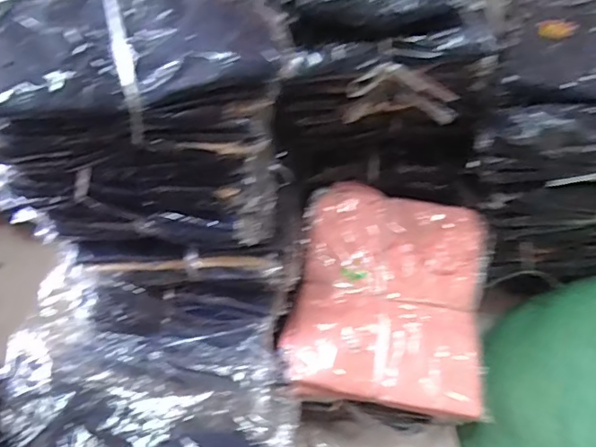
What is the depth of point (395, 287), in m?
0.614
